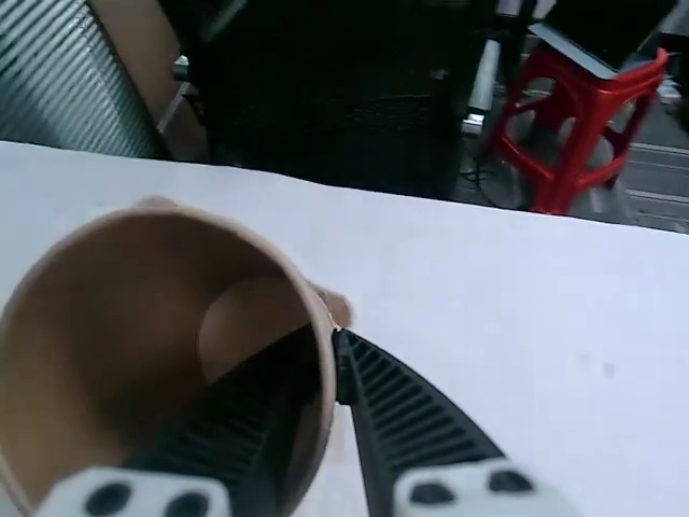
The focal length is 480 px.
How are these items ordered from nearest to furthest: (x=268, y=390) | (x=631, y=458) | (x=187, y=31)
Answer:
(x=268, y=390) < (x=631, y=458) < (x=187, y=31)

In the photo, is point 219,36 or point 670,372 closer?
point 670,372

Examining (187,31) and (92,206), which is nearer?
(92,206)

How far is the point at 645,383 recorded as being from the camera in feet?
1.280

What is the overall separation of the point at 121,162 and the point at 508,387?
1.419 ft

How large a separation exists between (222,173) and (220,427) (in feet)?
1.435

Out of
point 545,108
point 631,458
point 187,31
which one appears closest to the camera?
point 631,458

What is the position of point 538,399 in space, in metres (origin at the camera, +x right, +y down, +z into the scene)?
(0.145, 0.110, 0.382)

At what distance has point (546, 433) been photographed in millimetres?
368

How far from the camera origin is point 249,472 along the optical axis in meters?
0.083

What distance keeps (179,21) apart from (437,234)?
0.502m

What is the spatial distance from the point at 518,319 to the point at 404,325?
0.099m

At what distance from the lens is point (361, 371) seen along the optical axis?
11.3cm

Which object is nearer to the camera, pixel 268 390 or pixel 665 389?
pixel 268 390

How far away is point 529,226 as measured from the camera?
0.474 meters

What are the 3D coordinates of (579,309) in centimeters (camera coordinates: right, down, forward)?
(19.7, 4.5, 42.7)

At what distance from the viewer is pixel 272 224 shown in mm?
467

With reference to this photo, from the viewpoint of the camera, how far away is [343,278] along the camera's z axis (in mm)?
436

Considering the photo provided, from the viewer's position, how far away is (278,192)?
0.488 meters

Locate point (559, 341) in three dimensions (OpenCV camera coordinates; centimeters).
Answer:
(17.2, 7.0, 40.9)

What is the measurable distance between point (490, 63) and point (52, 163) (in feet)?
2.200

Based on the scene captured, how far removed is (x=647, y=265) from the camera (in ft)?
1.489

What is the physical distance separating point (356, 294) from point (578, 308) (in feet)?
0.640
